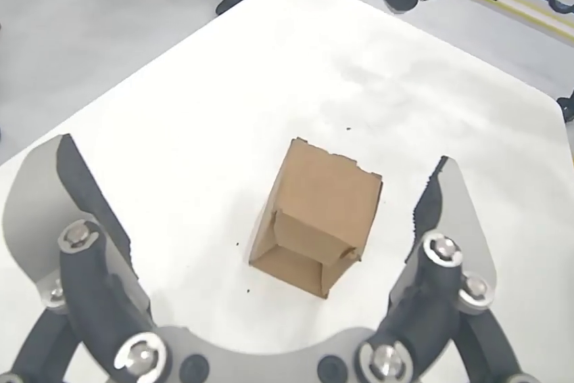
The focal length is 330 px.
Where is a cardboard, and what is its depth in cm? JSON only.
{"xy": [321, 208], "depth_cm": 22.5}
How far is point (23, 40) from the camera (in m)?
1.268
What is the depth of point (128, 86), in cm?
38.0
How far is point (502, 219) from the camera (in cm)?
37.9
